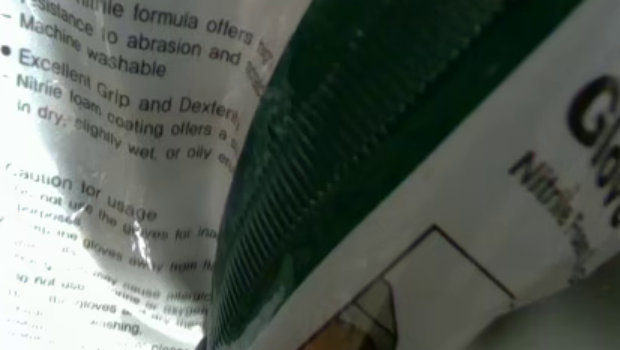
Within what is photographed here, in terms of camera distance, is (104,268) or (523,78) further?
(104,268)

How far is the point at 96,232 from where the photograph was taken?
0.098m

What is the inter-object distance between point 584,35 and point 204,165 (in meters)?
0.067

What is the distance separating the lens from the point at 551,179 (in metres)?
0.074

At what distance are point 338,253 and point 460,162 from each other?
21 mm

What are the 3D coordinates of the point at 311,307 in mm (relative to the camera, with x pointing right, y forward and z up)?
(0, 71, -19)

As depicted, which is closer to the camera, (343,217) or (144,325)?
(343,217)

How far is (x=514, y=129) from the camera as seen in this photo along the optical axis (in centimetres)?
6.9

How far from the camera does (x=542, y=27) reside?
0.065 metres

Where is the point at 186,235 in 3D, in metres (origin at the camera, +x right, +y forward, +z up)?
(-0.027, 0.104, -0.013)

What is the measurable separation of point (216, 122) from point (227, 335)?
0.043m

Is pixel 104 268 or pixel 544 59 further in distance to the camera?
pixel 104 268

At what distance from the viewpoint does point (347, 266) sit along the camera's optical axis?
71 millimetres

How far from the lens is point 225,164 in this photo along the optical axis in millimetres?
100

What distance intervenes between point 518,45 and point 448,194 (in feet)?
0.069

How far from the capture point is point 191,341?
0.110m

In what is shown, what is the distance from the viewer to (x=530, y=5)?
0.213 feet

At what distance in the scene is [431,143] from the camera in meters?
0.068

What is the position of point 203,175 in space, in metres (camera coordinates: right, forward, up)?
(-0.023, 0.101, 0.000)

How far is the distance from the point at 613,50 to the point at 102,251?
0.095 metres
